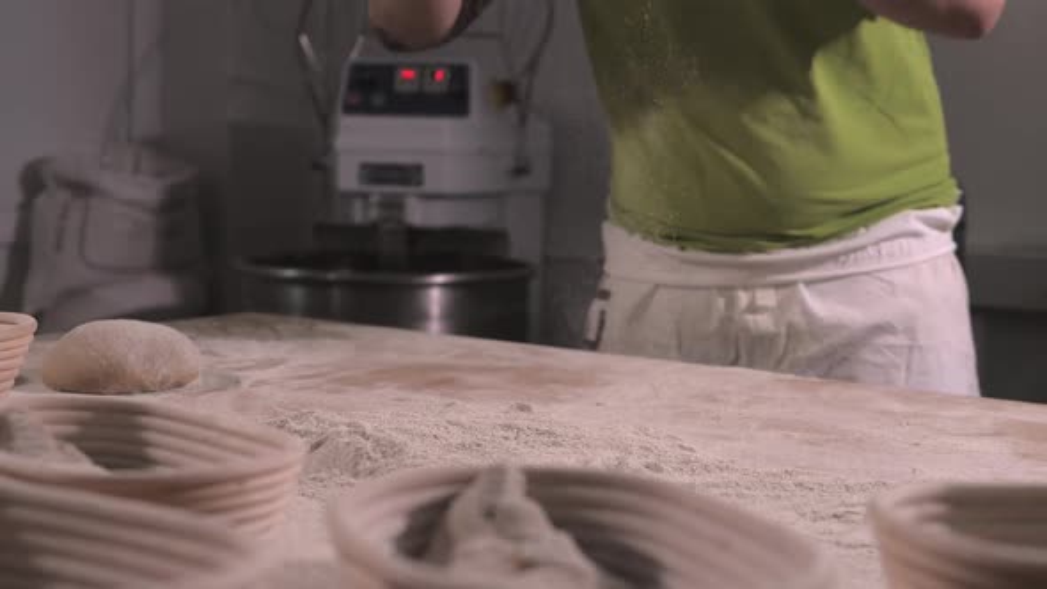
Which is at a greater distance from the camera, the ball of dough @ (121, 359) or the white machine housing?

The white machine housing.

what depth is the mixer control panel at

4.32 meters.

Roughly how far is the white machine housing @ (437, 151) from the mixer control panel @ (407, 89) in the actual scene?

0.16 meters.

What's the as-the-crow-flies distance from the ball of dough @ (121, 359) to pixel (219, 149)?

2.03 meters.

